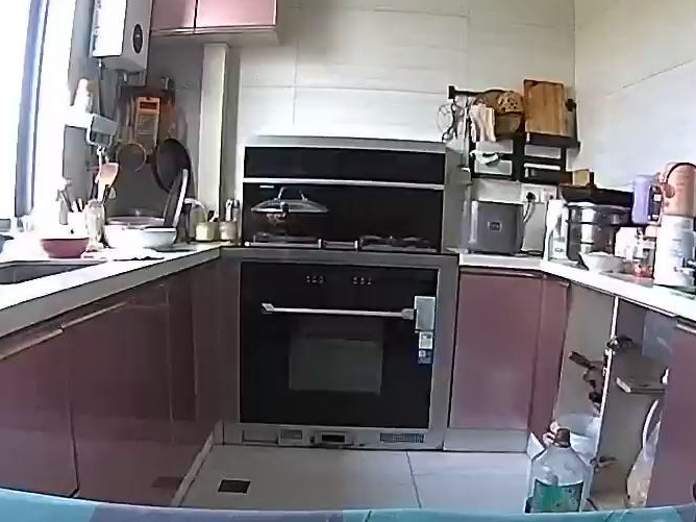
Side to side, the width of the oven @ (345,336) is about 32.5 inches.
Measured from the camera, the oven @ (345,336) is 97.2 inches away.
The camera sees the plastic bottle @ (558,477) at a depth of 72.2 inches.
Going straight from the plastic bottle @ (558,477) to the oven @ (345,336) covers 39.8 inches.
